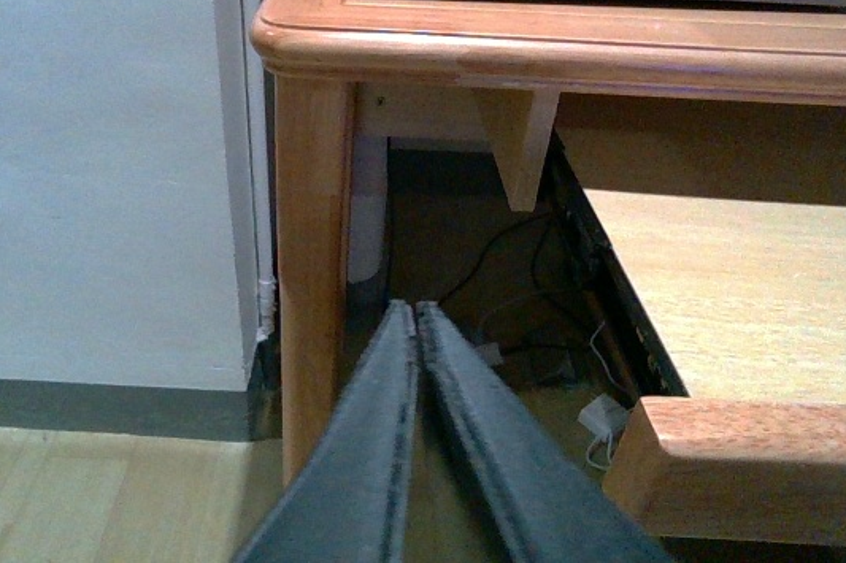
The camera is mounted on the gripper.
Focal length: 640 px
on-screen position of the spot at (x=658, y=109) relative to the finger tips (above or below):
above
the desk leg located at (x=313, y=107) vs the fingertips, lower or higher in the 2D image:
higher
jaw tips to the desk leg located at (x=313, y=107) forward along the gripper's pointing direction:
22.5 cm
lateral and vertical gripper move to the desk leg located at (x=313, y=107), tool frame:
2.9 cm to the left and 5.5 cm down
